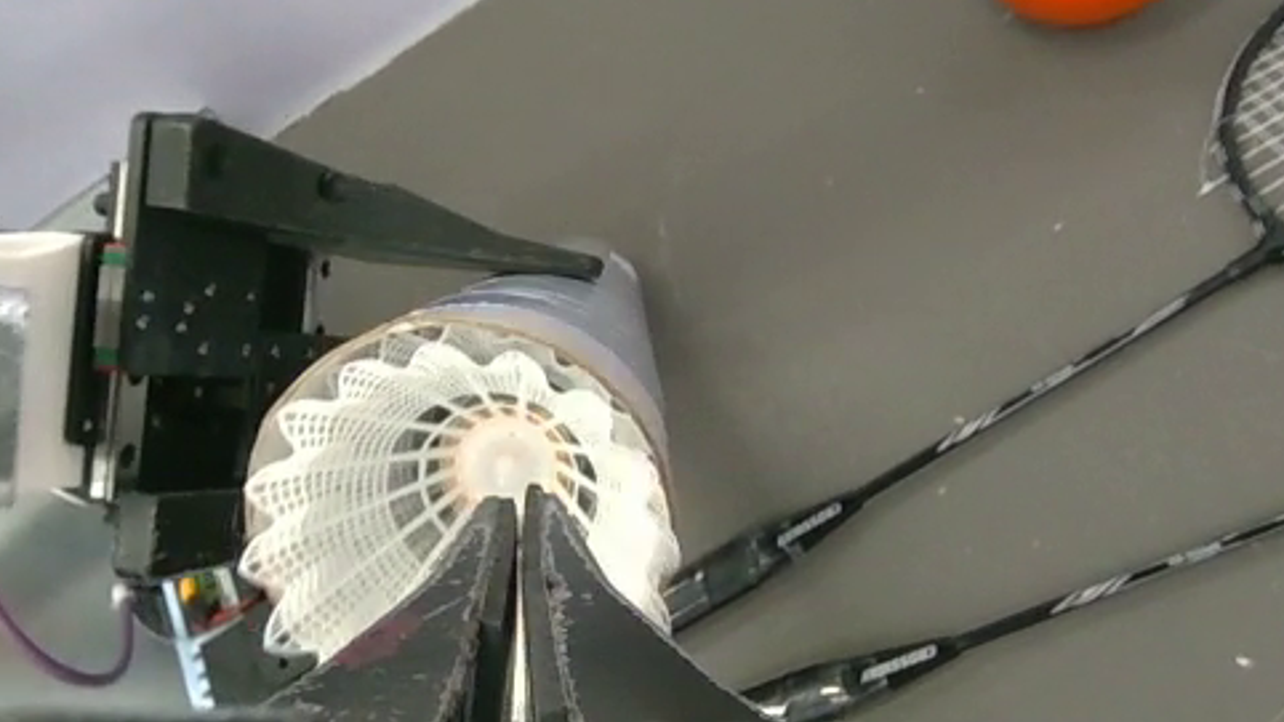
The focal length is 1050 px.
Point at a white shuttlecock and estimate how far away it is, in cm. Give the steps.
Pixel: (424, 419)
Opposite edges: (248, 499), (656, 463)
Span in pixels = sqrt((656 - 248)**2 + (499 - 463)**2) = 410 px
Physical span ~ 6.3 cm
Distance from the camera = focal length * physical span / span in pixels = 1050 * 6.3 / 410 = 16.1 cm
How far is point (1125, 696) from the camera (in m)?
0.414
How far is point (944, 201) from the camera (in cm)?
51.9
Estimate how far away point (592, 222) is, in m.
0.590
